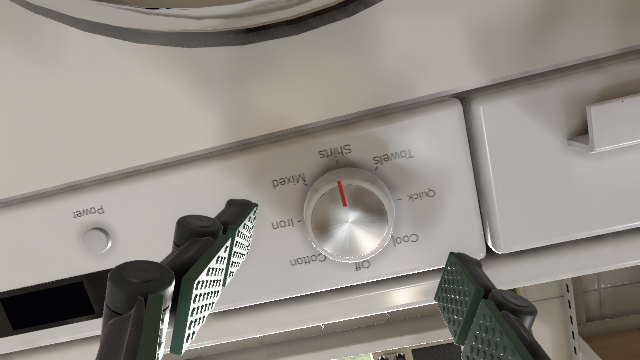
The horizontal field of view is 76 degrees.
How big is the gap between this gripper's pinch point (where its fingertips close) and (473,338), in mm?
52

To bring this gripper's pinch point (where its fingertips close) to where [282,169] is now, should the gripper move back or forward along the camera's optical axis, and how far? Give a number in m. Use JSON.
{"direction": "forward", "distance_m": 0.072}

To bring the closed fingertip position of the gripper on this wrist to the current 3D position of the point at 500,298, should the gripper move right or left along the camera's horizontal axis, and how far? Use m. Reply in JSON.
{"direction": "right", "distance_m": 0.051}

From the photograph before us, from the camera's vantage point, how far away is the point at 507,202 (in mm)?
235

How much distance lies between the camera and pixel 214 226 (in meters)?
0.143

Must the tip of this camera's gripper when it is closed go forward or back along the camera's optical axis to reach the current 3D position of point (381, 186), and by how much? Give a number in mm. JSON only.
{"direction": "forward", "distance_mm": 58}

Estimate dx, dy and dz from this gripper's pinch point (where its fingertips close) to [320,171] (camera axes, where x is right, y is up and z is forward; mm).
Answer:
(-11, 41, 71)

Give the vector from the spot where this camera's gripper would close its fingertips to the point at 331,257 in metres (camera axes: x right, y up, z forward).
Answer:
(-0.005, -0.007, 0.062)

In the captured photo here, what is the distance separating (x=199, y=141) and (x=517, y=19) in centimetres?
18.7

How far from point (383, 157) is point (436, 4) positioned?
8.5 centimetres

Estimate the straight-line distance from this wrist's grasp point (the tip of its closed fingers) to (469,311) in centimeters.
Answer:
4.8

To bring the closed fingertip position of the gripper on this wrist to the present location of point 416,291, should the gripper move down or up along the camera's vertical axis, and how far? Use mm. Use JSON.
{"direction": "down", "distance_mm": 33}

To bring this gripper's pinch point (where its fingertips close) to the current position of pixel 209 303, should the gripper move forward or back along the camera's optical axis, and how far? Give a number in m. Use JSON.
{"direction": "back", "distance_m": 0.034}

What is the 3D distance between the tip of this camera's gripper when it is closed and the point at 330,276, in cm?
8.9

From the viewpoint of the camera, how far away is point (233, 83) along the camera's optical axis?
9.14 inches

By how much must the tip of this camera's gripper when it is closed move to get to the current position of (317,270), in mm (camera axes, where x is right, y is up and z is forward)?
(-13, -19, 85)

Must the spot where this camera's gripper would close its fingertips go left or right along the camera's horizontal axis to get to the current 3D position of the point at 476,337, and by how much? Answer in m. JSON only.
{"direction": "right", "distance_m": 0.041}

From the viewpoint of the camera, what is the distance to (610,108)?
195 millimetres

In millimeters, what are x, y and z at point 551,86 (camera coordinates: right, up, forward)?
(124, 50, 220)
